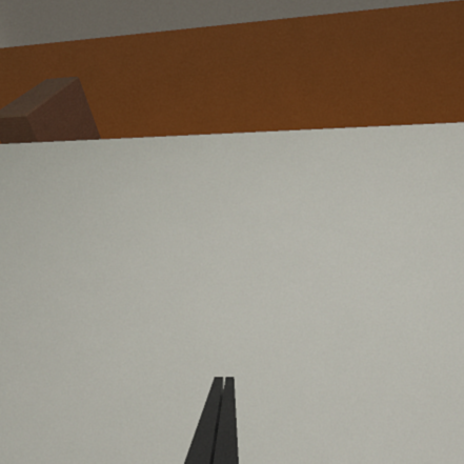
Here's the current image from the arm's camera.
I need to move sideways to line up with pixel (116, 223), and the move is 0.113 meters left.
The gap from the gripper tips to pixel (190, 273) is around 0.180 meters.
For the arm to point straight at pixel (116, 223), its up/down shift in the gripper's own frame is 0.027 meters up.
